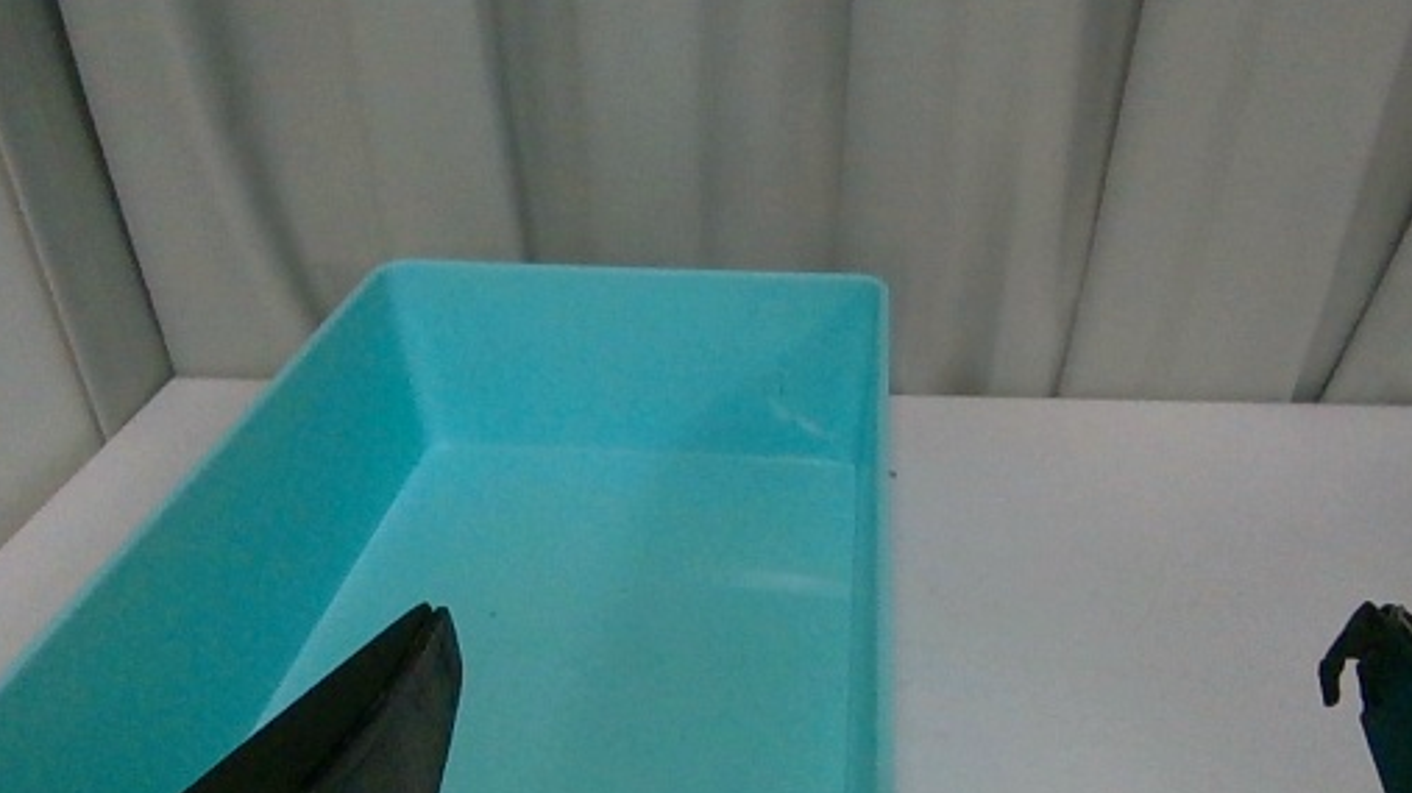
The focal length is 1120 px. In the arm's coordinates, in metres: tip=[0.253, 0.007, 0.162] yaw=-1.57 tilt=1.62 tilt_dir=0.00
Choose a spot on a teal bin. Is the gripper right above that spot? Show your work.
Teal bin: at (260, 644)
Going straight down, the gripper lands: below the picture
Offset right in the picture ≈ -0.200 m
Offset up in the picture ≈ 0.240 m
Picture right, in the arm's axes = (cos(yaw), sin(yaw)) = (cos(-1.57), sin(-1.57)) = (0.001, -1.000)
Picture up, in the arm's axes = (-sin(yaw), cos(yaw)) = (1.000, 0.001)
Move = offset right · picture right + offset up · picture up = -0.200 · (0.001, -1.000) + 0.240 · (1.000, 0.001) = (0.240, 0.200) m
New position = tip + move = (0.253, 0.007) + (0.240, 0.200) = (0.493, 0.207) m
Length of the move = √(0.240² + 0.200²) = 0.312 m
Lined up (within 0.02 m)? 0.312 ≥ 0.02, so no
